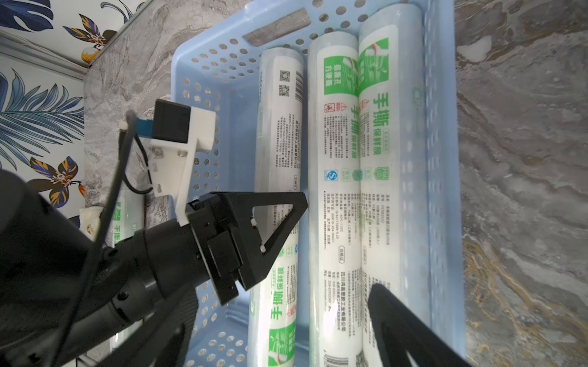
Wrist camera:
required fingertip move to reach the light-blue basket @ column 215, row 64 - 9 cm left, then 9 cm up, then 22 cm forward
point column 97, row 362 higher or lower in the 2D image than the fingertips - lower
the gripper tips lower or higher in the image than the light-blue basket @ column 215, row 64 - lower
